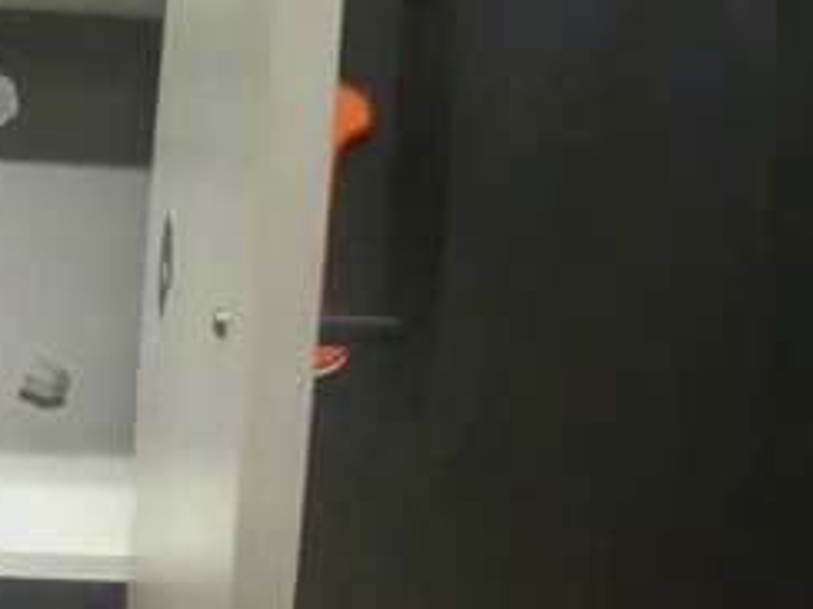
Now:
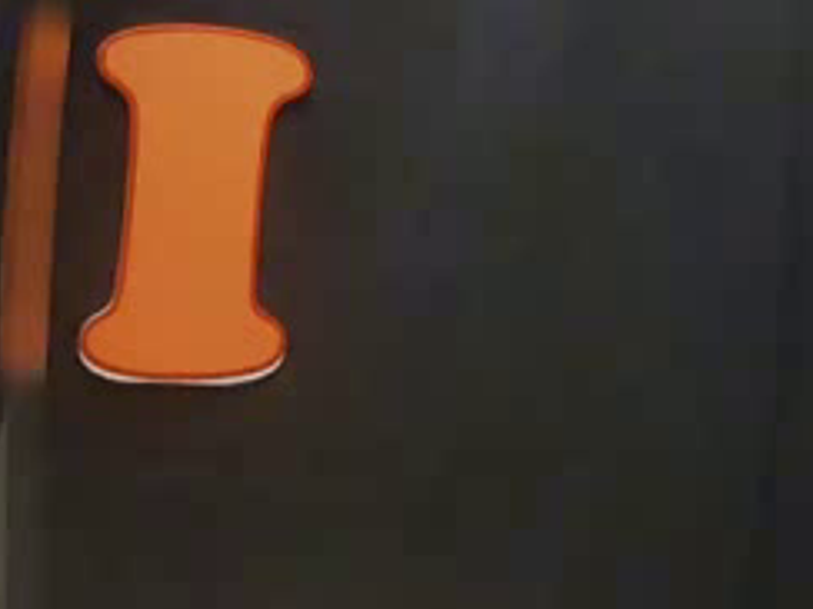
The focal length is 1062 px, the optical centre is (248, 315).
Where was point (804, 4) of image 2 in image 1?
[797, 45]
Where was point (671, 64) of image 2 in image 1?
[680, 101]
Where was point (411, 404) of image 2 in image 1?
[457, 396]
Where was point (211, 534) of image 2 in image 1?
hidden
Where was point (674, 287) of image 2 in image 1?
[680, 295]
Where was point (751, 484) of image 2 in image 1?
[746, 465]
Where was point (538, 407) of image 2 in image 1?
[563, 399]
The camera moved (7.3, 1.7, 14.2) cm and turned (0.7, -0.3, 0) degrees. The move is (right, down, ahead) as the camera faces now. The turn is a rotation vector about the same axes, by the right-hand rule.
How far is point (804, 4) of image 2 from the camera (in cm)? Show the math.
Match in image 1: (797, 45)
Lens distortion: too large to triangulate
Depth by eye: about 93.0 cm
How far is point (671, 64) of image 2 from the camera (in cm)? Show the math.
Match in image 1: (680, 101)
Lens distortion: too large to triangulate
Depth by eye: about 90.6 cm
